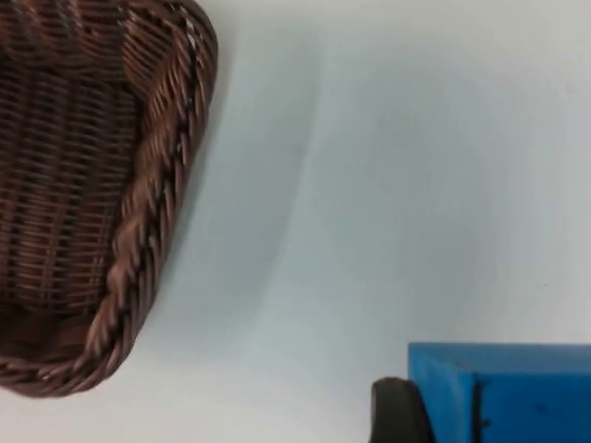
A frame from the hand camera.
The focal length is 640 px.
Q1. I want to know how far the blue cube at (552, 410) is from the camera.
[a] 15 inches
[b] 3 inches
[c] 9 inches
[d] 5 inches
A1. [b]

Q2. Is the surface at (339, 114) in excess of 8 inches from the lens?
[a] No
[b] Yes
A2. [b]

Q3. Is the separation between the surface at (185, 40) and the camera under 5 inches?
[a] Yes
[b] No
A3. [b]

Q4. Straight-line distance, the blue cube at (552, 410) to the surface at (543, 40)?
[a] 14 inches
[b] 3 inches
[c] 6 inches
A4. [a]

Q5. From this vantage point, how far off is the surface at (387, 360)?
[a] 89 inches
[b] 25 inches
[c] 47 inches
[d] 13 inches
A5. [d]

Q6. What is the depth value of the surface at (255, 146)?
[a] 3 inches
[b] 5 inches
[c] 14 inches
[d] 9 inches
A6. [c]

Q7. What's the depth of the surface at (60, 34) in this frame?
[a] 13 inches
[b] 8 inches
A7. [a]

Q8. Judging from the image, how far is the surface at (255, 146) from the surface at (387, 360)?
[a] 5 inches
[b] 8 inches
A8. [a]

